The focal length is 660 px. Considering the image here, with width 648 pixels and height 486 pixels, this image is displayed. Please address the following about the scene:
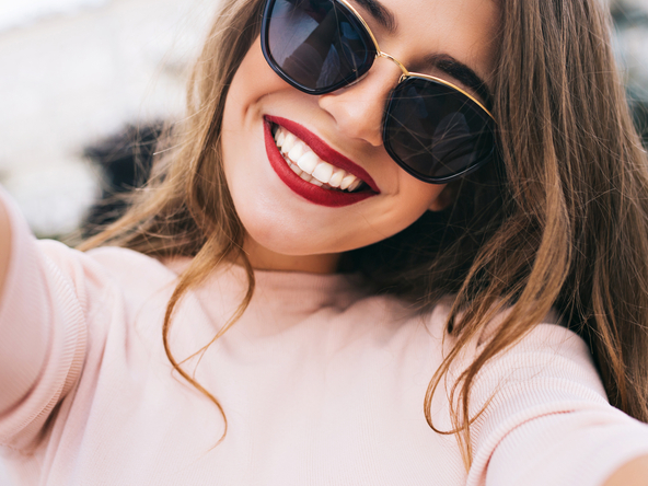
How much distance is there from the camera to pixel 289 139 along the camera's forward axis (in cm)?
125

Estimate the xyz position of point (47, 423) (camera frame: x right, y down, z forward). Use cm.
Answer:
(-45, 29, 107)

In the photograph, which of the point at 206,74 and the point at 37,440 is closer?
the point at 37,440

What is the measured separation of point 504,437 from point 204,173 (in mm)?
841

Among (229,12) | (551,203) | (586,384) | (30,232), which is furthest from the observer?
(229,12)

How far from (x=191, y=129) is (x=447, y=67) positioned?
63 centimetres

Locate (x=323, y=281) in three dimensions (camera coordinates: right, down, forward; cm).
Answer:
(0, 8, 145)

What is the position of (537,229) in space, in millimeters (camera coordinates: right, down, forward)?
(431, -28, 1336)

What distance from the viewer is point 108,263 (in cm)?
133

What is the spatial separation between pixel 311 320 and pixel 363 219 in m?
0.24

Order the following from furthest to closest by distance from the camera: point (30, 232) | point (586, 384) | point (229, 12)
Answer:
point (229, 12)
point (586, 384)
point (30, 232)

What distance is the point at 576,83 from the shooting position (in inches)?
50.6

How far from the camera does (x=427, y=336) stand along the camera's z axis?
4.10ft

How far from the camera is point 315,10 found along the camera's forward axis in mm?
1185

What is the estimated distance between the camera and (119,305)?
119 cm

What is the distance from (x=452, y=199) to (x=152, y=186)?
35.1 inches

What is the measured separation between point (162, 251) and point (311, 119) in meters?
0.49

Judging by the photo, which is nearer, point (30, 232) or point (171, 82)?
point (30, 232)

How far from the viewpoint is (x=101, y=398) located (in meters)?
1.06

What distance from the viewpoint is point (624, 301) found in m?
1.32

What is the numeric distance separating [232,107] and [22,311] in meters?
0.67

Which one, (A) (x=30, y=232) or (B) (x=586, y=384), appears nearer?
(A) (x=30, y=232)

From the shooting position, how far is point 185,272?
132 cm
